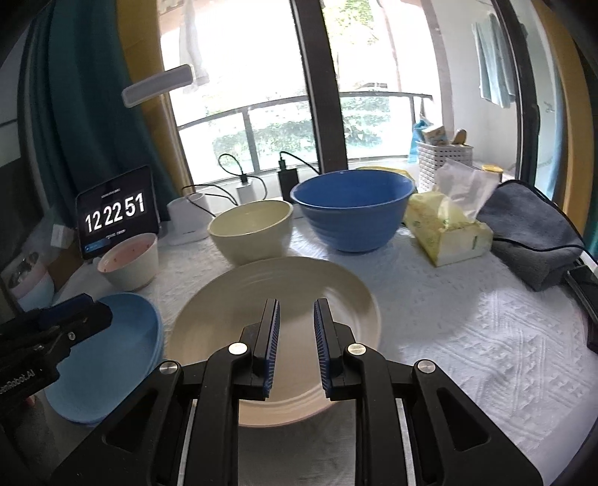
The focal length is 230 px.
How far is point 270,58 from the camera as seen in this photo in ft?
4.65

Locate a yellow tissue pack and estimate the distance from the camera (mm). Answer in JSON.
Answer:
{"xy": [445, 232], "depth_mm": 220}

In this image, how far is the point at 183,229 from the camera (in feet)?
1.45

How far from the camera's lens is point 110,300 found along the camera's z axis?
0.23 meters

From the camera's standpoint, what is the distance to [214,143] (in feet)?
6.03

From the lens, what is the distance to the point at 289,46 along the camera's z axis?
1359 mm

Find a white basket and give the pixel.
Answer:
(445, 157)

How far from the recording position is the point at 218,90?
5.068 ft

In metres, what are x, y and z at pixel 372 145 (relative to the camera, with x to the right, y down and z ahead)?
(0.730, -0.941, 1.981)

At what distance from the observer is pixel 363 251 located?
30.1 centimetres

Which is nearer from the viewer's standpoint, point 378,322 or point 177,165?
point 378,322

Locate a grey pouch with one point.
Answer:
(531,232)

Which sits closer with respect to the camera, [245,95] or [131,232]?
[131,232]

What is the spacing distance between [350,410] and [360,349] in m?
0.10

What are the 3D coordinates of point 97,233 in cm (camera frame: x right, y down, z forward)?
(-47.9, -2.7, 40.3)

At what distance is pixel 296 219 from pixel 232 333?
265 mm

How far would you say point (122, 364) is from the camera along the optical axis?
0.17 metres

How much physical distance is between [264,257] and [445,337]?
222mm

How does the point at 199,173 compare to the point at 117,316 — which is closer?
the point at 117,316

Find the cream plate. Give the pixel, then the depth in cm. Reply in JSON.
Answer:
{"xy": [239, 299], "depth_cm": 25.4}

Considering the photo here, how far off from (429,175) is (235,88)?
1814mm
